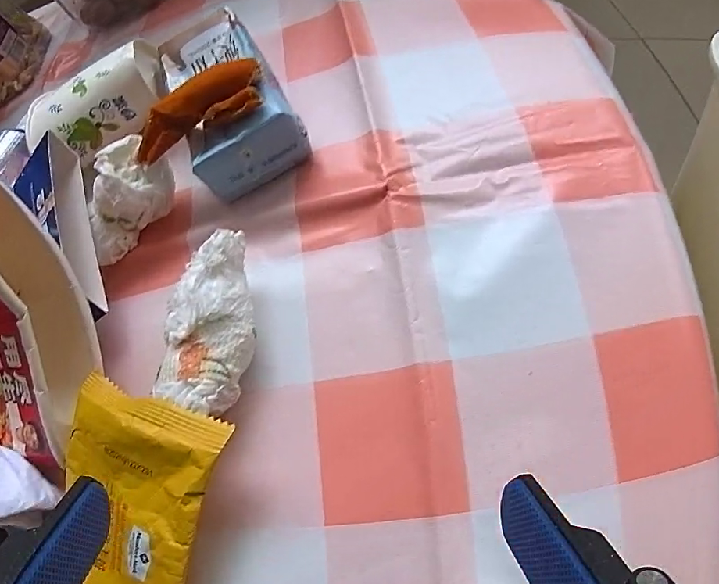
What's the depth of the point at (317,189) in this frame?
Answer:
0.214 m.
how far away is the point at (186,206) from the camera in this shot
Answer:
0.230 m.
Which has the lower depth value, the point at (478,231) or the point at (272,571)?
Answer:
The point at (272,571).
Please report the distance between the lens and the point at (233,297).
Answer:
0.177 m.
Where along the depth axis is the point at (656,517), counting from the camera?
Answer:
0.139 m.
